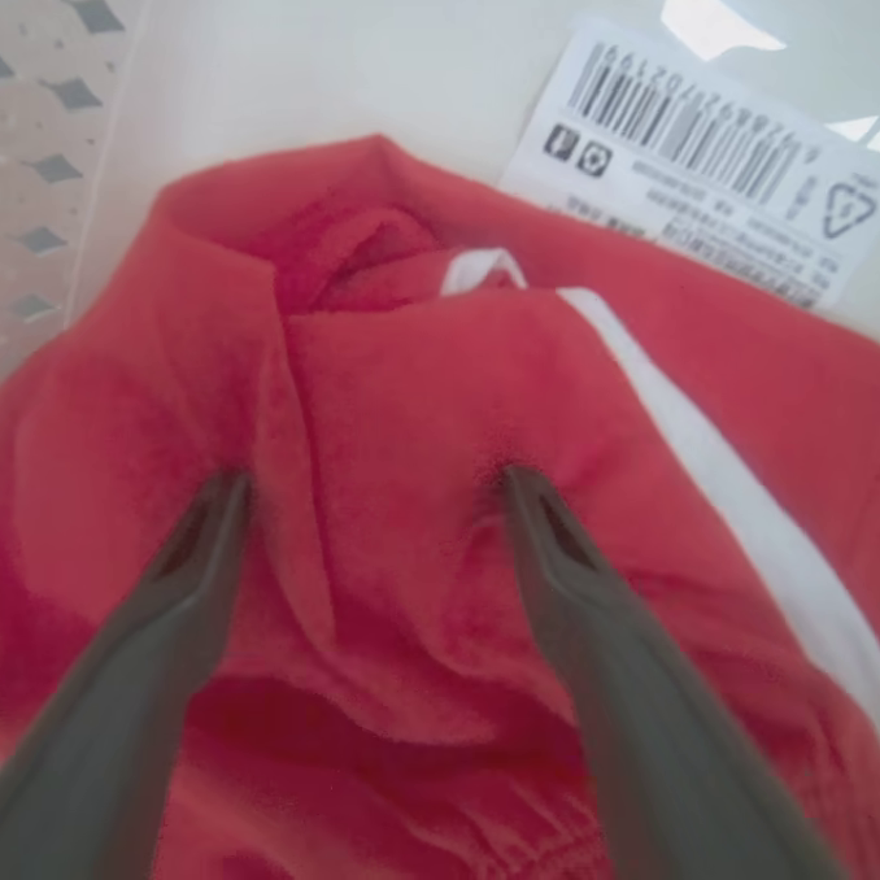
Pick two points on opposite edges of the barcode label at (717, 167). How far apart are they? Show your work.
Real size ≈ 8.3 cm
Endpoints: (538, 98), (878, 230)
Size in the image = sqrt((878 - 538)^2 + (230 - 98)^2) = 365 px
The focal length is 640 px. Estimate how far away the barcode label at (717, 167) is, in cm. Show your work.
Distance = focal length * real size / size in the image = 640 * 8.3 / 365 = 14.6 cm
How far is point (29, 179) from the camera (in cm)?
12.8
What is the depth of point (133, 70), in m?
0.132
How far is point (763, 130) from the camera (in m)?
0.138
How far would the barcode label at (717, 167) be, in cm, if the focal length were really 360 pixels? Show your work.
Distance = focal length * real size / size in the image = 360 * 8.3 / 365 = 8.2 cm
